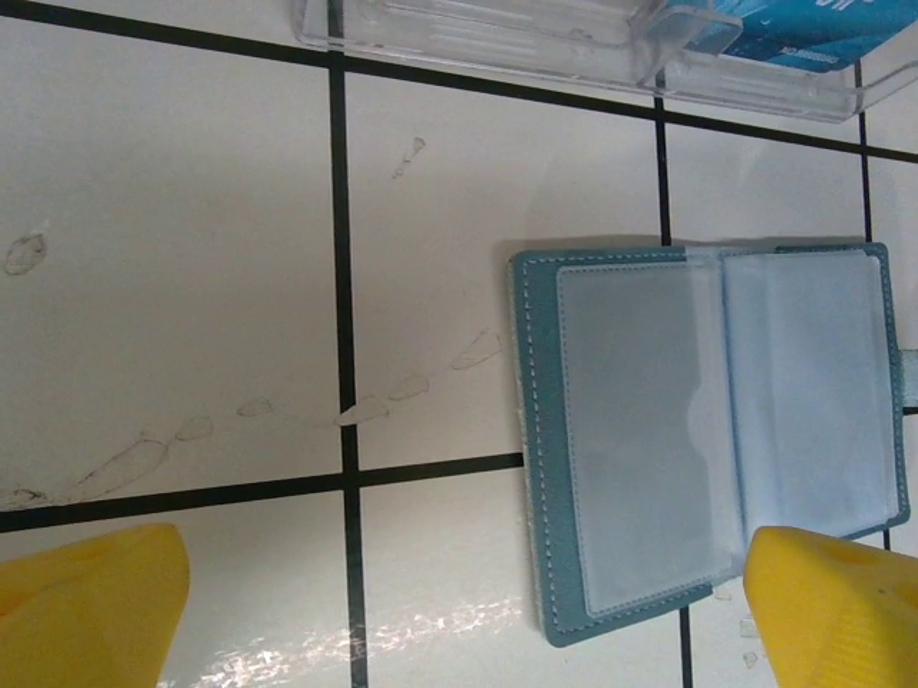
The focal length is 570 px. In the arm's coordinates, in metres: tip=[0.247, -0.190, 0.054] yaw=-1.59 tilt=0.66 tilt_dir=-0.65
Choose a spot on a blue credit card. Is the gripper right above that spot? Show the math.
Blue credit card: at (801, 35)
Where the gripper would land: (382, 500)
Error right in the picture ≈ 0.128 m
Error up in the picture ≈ 0.136 m
Picture right, in the arm's axes = (cos(yaw), sin(yaw)) = (cos(-1.59), sin(-1.59)) = (-0.019, -1.000)
Picture up, in the arm's axes = (-sin(yaw), cos(yaw)) = (1.000, -0.019)
Move = error right · picture right + error up · picture up = 0.128 · (-0.019, -1.000) + 0.136 · (1.000, -0.019) = (0.134, -0.131) m
Target = tip + move = (0.247, -0.190) + (0.134, -0.131) = (0.381, -0.321) m
Length of the move = √(0.134² + (-0.131)²) = 0.187 m
Lined up (within 0.02 m)? 0.187 ≥ 0.02, so no
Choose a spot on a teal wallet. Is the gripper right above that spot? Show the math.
Teal wallet: at (712, 393)
Where the gripper would land: (382, 500)
Error right in the picture ≈ 0.098 m
Error up in the picture ≈ 0.025 m
Picture right, in the arm's axes = (cos(yaw), sin(yaw)) = (cos(-1.59), sin(-1.59)) = (-0.019, -1.000)
Picture up, in the arm's axes = (-sin(yaw), cos(yaw)) = (1.000, -0.019)
Move = error right · picture right + error up · picture up = 0.098 · (-0.019, -1.000) + 0.025 · (1.000, -0.019) = (0.023, -0.098) m
Target = tip + move = (0.247, -0.190) + (0.023, -0.098) = (0.270, -0.288) m
Length of the move = √(0.023² + (-0.098)²) = 0.101 m
Lined up (within 0.02 m)? 0.101 ≥ 0.02, so no
